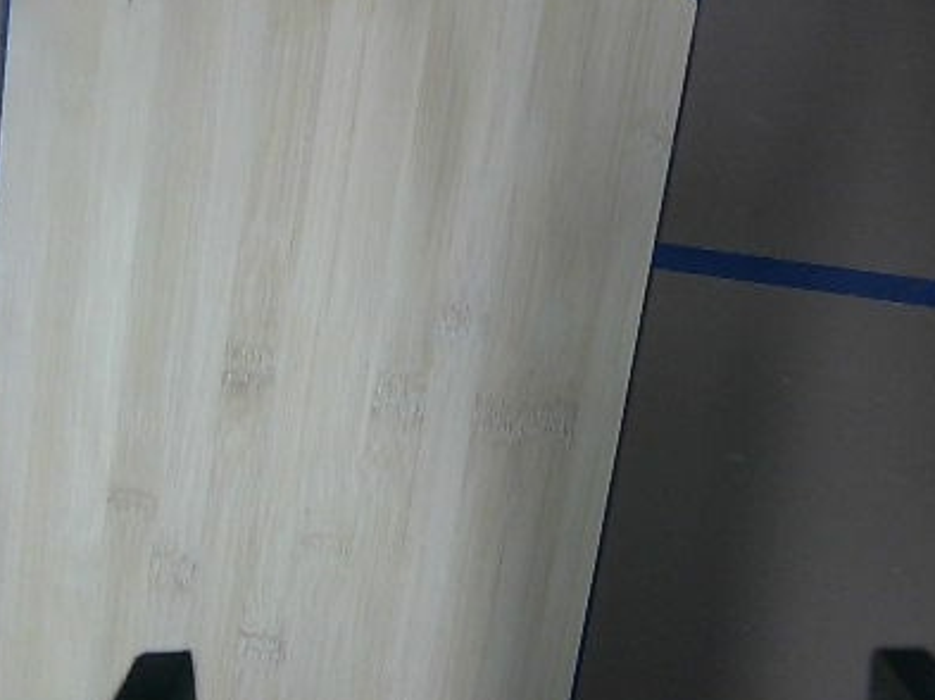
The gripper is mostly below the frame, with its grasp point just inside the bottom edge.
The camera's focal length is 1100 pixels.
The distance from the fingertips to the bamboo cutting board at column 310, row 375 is 10.1 inches.
